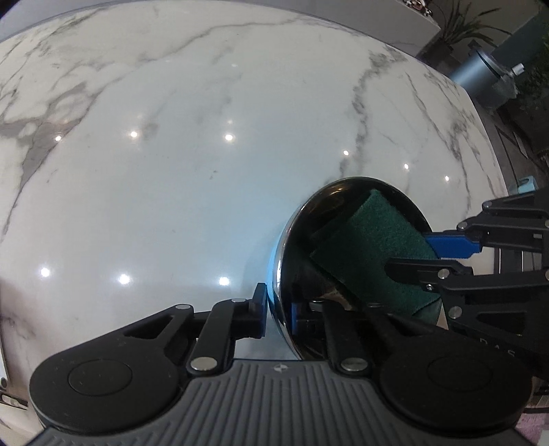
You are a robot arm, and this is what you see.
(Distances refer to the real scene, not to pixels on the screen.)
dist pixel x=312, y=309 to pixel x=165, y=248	13 centimeters
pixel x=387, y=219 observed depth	16 centimeters
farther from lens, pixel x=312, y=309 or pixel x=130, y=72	pixel x=130, y=72
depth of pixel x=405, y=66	37 centimeters
